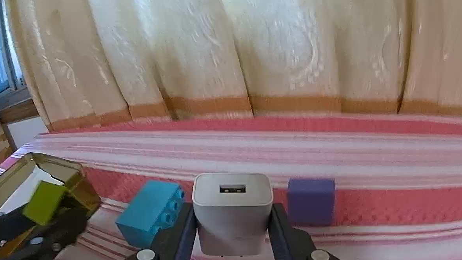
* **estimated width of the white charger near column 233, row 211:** 1.3 inches.
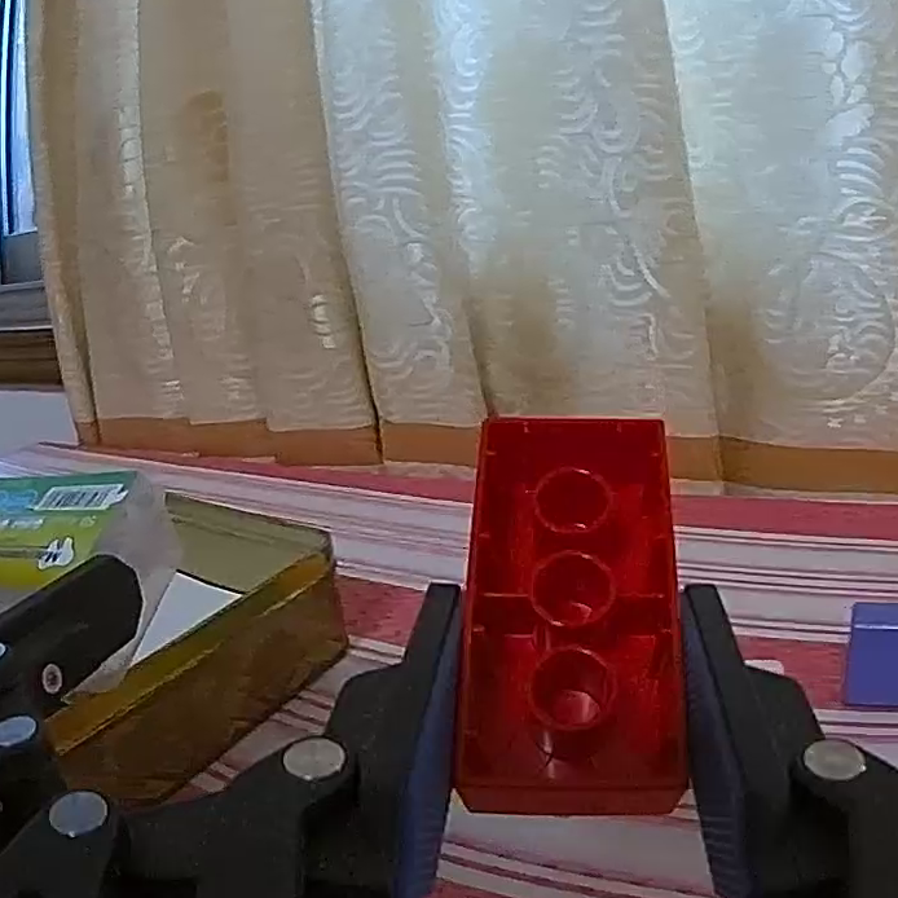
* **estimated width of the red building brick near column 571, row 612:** 1.2 inches.
